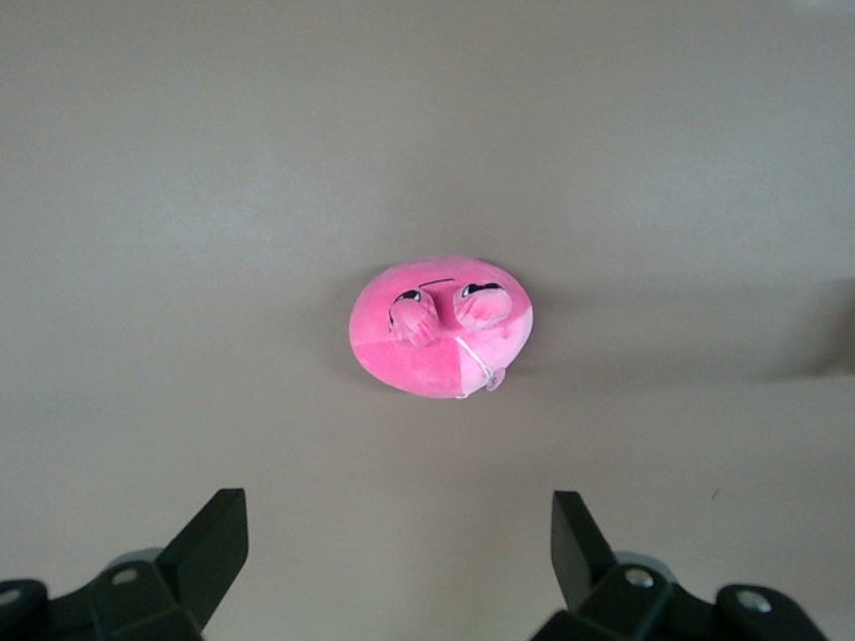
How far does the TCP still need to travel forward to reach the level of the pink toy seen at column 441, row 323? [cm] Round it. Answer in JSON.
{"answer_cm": 32}
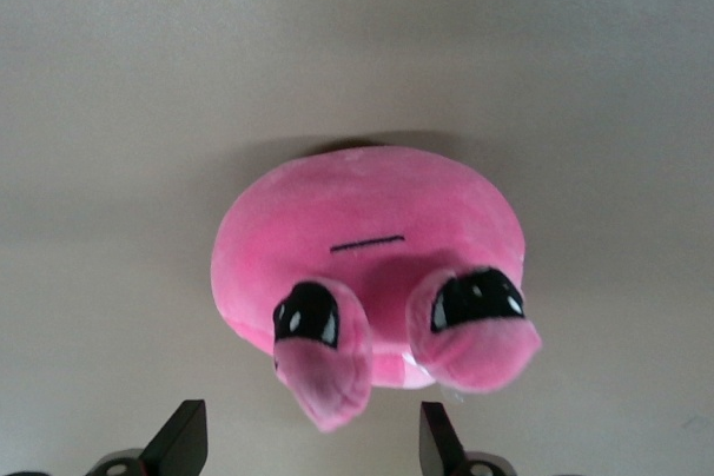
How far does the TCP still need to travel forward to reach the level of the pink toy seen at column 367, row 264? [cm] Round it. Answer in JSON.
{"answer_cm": 5}
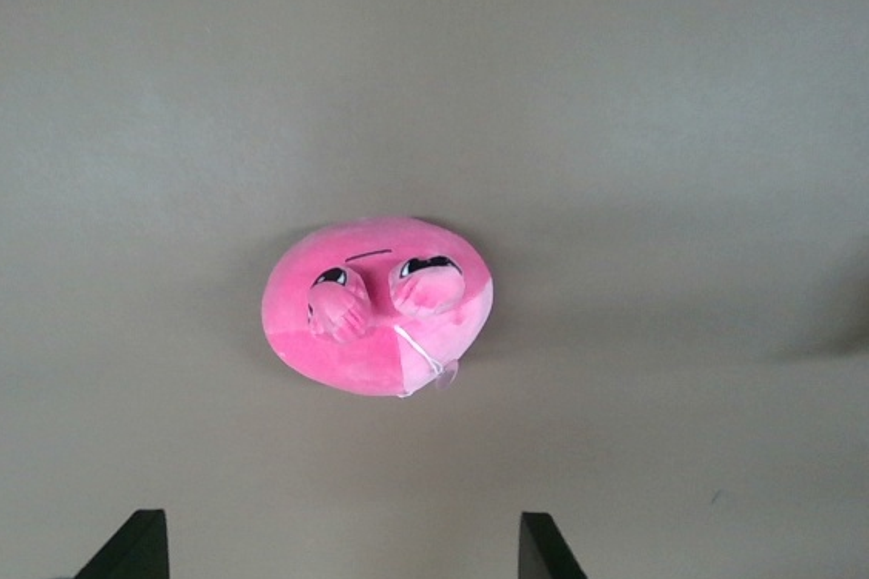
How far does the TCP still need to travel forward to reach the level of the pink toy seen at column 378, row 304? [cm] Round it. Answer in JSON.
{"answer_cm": 27}
